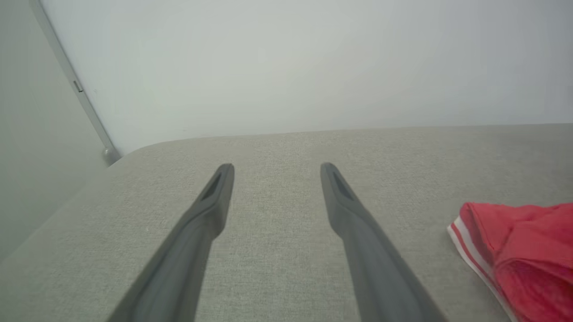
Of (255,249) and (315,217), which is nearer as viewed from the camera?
(255,249)

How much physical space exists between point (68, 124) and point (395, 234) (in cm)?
87.2

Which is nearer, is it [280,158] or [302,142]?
[280,158]

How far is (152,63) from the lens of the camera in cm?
60.3

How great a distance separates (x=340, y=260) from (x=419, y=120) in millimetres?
581

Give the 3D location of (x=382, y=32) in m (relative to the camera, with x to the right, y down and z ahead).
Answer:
(0.233, -0.299, 0.525)

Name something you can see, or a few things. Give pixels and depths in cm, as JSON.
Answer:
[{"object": "pale wall", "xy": [286, 67], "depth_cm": 58.4}]

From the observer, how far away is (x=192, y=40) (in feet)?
1.856

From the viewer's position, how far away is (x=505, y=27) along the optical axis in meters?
0.493

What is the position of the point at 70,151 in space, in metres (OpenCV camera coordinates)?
(-0.644, -0.008, 0.621)

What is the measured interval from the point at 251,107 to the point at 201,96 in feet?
0.499

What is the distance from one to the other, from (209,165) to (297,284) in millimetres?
246

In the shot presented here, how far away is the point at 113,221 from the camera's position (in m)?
0.276

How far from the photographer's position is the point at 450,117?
0.621m

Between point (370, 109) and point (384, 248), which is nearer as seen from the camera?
point (384, 248)

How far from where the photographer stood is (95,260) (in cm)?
22.7

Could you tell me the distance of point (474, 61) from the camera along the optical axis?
1.769 ft

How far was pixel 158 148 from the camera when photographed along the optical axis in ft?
1.527
